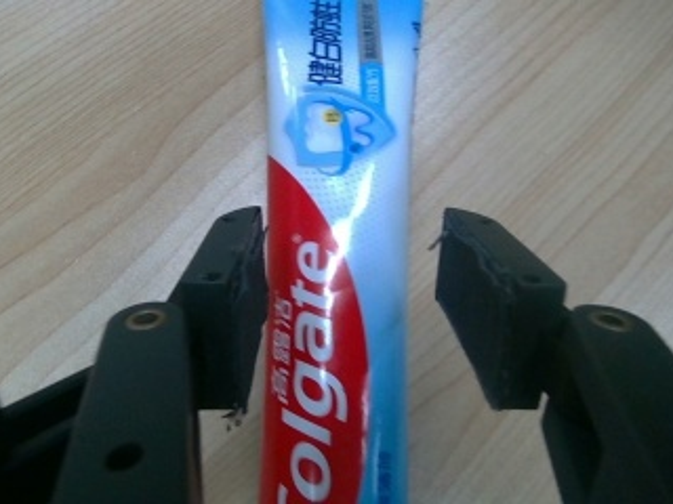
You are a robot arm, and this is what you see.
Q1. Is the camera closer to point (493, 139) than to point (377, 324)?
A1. No.

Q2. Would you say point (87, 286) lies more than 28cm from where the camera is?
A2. No.

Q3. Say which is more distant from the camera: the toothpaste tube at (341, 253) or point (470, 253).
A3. The toothpaste tube at (341, 253).

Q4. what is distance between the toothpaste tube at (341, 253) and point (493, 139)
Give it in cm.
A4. 7.9cm.

